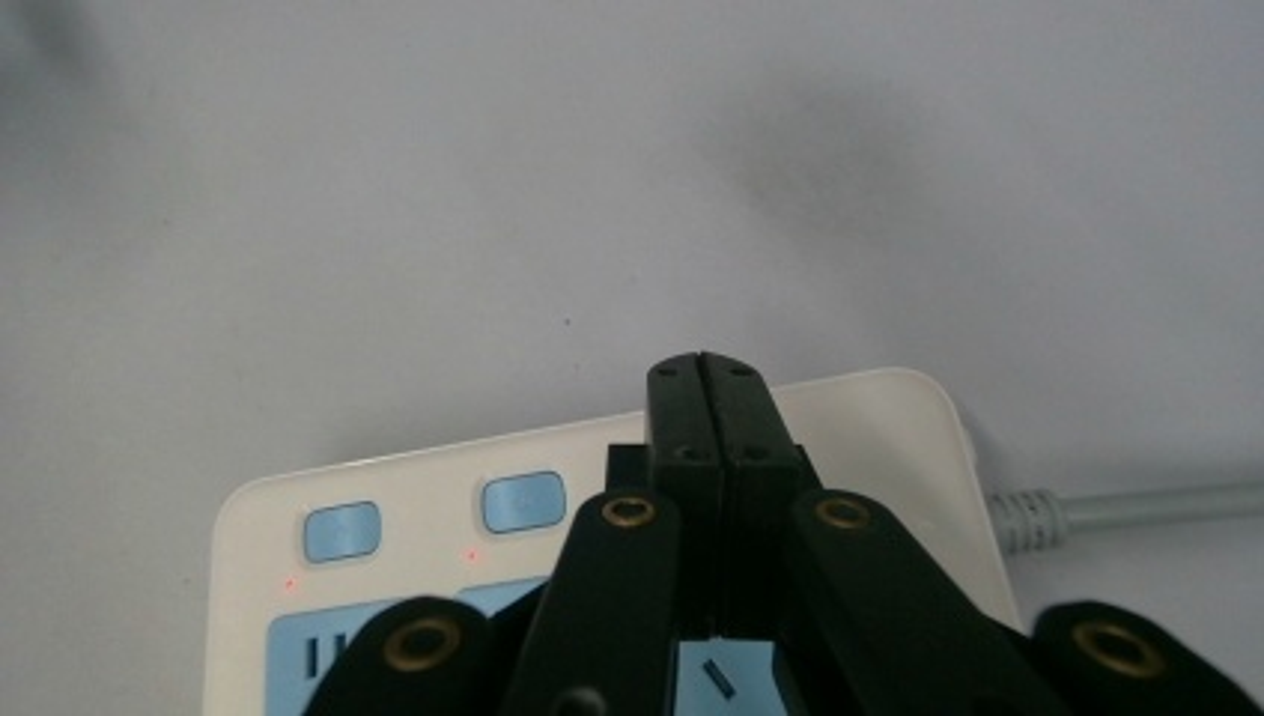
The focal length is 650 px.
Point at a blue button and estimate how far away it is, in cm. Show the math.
Position in the image: (523, 499)
Endpoints: (485, 509), (564, 495)
Span in the image = √((564 − 485)² + (509 − 495)²) = 80 px
True span ≈ 1.8 cm
Depth = focal length × true span / span in the image = 650 × 1.8 / 80 = 14.6 cm
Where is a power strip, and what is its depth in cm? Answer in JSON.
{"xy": [439, 520], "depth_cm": 14.0}
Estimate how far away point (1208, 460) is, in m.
0.145
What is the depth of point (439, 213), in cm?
19.8
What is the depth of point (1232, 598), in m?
0.138
